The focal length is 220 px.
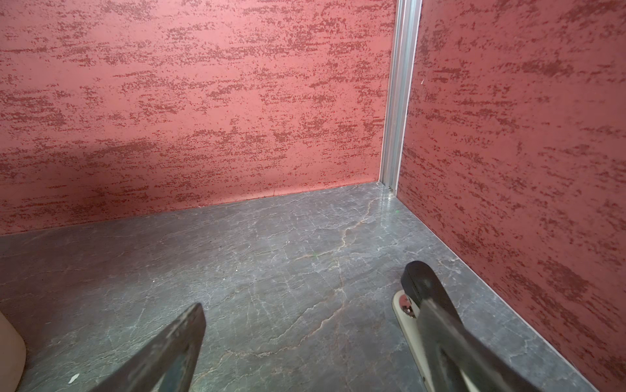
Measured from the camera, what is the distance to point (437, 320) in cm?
8.4

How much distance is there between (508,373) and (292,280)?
0.24 metres

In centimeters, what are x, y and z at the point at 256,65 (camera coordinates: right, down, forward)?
(-9.6, -21.1, 39.6)

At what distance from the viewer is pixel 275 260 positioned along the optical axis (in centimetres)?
31.7

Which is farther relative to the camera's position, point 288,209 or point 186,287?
point 288,209

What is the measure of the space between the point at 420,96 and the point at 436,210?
0.654 ft

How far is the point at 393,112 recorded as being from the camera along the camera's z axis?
1.533 feet

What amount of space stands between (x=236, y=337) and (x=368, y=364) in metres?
0.13

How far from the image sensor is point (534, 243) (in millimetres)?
254

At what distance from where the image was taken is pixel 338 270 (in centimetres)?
29.5

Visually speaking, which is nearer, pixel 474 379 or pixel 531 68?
pixel 474 379

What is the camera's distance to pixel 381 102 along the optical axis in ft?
1.54

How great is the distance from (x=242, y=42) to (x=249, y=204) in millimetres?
273

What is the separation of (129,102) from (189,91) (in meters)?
0.10

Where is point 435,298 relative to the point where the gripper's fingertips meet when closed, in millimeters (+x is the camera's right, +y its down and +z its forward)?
(109, 35, 94)

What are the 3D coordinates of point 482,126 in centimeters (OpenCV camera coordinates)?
(23.6, -8.3, 29.8)

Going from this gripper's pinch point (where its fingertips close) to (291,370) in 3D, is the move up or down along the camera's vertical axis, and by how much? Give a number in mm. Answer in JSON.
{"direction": "down", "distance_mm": 102}

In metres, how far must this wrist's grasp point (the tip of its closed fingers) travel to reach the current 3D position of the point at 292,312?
0.17

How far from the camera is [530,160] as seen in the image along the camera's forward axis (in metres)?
0.25

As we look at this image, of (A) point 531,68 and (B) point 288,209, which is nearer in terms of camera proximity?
(A) point 531,68

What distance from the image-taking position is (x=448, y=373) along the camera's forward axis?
7.7 cm

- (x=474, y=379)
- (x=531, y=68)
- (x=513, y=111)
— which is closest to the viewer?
(x=474, y=379)

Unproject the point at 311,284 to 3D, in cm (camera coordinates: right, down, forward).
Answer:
(0.3, 10.9, 28.0)

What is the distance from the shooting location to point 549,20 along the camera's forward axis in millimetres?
217

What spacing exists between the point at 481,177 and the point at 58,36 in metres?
0.65

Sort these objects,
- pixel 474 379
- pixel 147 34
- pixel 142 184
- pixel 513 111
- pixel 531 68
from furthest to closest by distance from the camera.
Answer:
pixel 142 184, pixel 147 34, pixel 513 111, pixel 531 68, pixel 474 379

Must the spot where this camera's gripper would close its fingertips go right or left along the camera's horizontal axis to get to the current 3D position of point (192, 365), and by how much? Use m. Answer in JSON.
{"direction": "left", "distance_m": 0.046}
